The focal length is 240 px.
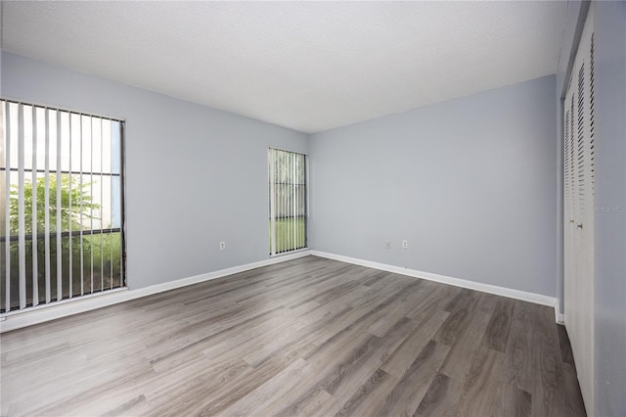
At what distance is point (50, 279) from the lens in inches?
101

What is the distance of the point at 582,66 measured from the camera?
1.41 meters

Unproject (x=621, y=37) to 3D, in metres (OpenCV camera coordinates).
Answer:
(1.05, -0.58, 0.83)

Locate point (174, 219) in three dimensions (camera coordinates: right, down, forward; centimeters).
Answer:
(-194, 16, 342)

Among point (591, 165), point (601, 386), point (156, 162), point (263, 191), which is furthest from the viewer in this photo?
point (263, 191)

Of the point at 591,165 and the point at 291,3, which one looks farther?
the point at 291,3

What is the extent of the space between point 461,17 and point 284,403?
300 centimetres

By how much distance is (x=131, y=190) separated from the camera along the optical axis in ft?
9.98

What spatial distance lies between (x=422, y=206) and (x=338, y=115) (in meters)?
2.03

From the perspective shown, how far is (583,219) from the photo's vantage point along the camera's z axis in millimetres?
1398

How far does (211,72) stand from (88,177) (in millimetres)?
1852

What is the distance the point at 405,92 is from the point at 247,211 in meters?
3.06

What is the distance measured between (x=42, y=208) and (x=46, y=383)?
1763mm

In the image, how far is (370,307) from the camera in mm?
2764

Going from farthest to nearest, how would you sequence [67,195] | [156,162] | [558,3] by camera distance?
1. [156,162]
2. [67,195]
3. [558,3]

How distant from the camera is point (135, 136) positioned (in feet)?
10.1

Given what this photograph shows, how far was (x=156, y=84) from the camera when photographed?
3.02 meters

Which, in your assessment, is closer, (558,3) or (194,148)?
(558,3)

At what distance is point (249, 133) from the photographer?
4.30 meters

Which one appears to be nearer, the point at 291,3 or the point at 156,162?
the point at 291,3

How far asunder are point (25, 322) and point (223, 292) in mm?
1841

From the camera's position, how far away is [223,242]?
3.97 meters

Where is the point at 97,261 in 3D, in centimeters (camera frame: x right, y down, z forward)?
(-254, 63, 287)
